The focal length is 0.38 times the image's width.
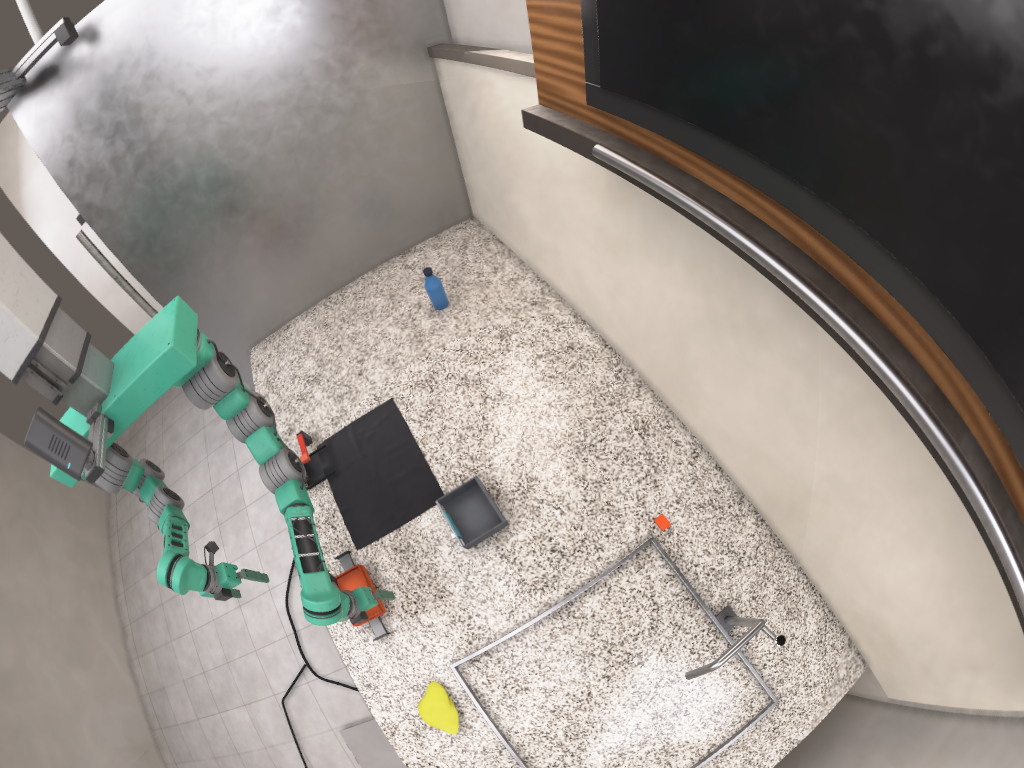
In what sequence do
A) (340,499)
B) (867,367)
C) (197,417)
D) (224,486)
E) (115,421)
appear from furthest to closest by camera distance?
(197,417) → (224,486) → (340,499) → (115,421) → (867,367)

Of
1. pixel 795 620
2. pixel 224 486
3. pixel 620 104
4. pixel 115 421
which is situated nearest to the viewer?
pixel 620 104

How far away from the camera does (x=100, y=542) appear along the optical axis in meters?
1.886

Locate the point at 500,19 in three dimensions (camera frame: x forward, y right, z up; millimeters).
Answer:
(749, -32, 1010)

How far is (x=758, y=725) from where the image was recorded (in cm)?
59.0

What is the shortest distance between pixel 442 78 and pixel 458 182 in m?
0.480

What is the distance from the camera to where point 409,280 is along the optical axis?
1510 millimetres

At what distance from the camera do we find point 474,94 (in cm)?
98.3

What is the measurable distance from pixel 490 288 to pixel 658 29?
1.157m

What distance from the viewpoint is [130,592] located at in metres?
1.776

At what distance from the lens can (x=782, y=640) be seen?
1.741ft

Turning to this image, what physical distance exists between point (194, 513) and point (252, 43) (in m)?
2.892

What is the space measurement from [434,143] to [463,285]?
59.0 centimetres

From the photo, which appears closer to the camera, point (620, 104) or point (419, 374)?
point (620, 104)

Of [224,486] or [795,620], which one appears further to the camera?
[224,486]

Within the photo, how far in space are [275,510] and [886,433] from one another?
274.7cm

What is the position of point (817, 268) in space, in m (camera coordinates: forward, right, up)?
(0.328, 0.339, 0.128)

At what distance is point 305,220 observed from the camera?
4.066 feet

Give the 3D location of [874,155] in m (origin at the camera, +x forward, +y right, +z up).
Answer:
(0.191, 0.314, 0.198)

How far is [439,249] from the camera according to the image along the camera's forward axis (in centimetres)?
158.3

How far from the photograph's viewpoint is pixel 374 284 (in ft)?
5.029

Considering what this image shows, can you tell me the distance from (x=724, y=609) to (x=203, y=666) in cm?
298.7
